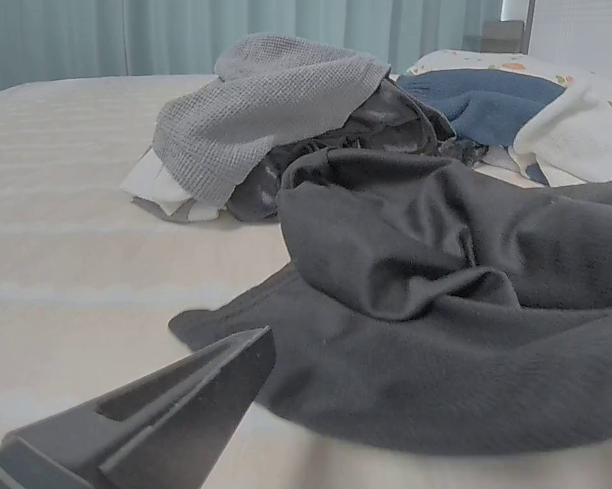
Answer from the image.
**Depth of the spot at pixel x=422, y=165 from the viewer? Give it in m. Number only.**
0.21

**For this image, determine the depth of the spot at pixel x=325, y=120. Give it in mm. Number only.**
281

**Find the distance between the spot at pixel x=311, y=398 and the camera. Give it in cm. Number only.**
14

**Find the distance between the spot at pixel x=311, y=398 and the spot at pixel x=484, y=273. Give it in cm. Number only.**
9

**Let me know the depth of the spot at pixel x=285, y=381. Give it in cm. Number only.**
14

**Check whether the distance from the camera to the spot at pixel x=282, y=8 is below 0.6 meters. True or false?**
False

